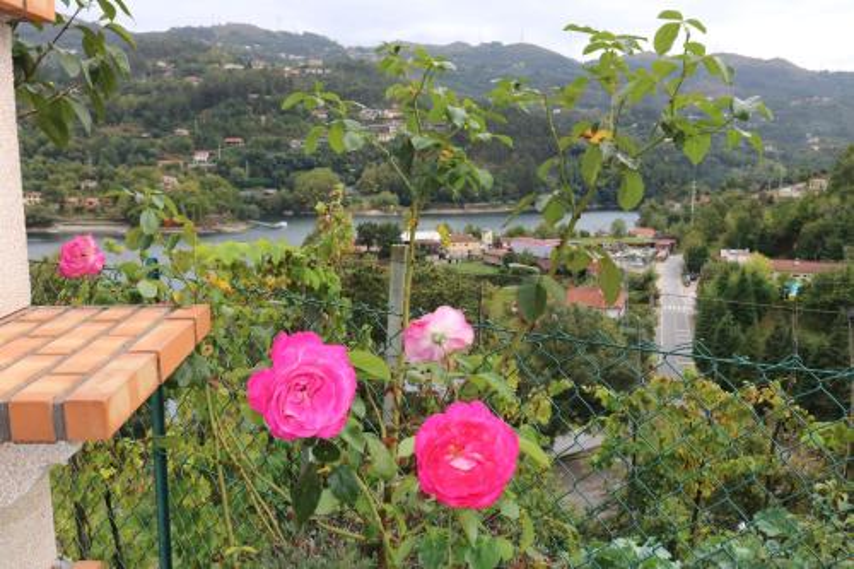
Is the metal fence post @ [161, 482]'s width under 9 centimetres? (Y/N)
Y
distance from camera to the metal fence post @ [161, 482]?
337.8 centimetres
